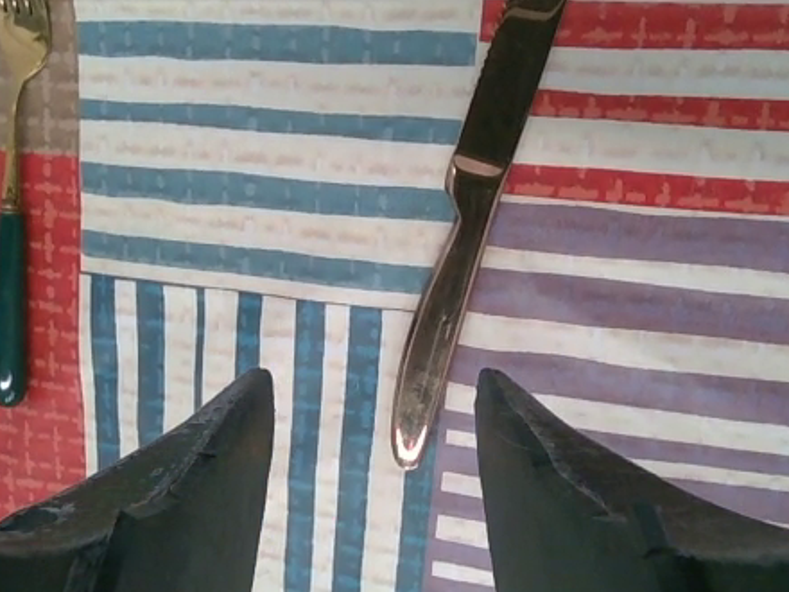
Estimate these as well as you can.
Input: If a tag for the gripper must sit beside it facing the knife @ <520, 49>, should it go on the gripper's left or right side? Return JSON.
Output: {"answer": "right"}
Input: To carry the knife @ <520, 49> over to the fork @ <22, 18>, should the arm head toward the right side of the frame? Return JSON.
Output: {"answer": "no"}
